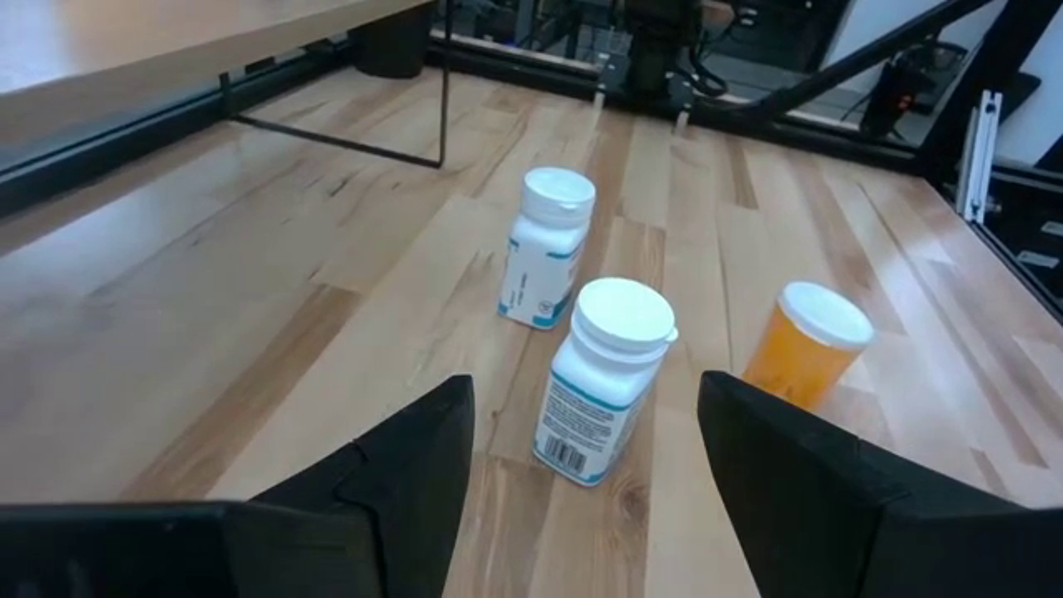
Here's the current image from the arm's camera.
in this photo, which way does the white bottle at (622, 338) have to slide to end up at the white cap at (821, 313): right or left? right
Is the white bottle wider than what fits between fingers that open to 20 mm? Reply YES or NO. YES
